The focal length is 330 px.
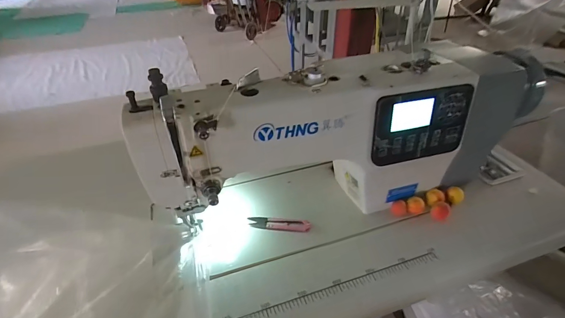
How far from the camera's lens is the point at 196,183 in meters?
0.408

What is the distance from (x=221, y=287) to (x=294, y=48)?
1810mm

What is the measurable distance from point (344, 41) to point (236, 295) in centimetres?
90.6

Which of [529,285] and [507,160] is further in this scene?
[529,285]

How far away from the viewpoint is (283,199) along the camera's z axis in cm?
59.8

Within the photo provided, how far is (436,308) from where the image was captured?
0.979 meters

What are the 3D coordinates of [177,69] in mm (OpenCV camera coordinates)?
(-852, -724, 2647)

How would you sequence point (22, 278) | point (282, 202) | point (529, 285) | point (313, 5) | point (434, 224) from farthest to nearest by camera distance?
point (529, 285), point (313, 5), point (282, 202), point (434, 224), point (22, 278)

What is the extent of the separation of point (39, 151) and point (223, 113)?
1.870 meters

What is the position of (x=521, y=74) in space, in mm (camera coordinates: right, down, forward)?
(354, -126, 485)

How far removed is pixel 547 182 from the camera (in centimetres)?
55.1

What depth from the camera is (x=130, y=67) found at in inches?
103.51

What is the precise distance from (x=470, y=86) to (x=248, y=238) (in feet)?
1.258

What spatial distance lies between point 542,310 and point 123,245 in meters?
0.969

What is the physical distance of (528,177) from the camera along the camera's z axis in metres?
0.576

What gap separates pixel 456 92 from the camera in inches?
17.20

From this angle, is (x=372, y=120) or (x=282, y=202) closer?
(x=372, y=120)

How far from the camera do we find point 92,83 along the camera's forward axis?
2.406 metres

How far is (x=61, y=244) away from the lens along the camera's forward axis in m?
0.413

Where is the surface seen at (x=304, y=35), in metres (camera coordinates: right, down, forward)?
(0.131, -0.724, 1.914)

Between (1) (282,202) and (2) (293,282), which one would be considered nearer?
(2) (293,282)

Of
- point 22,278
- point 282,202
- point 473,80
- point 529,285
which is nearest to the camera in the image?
point 22,278

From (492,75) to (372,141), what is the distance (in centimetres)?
28.5
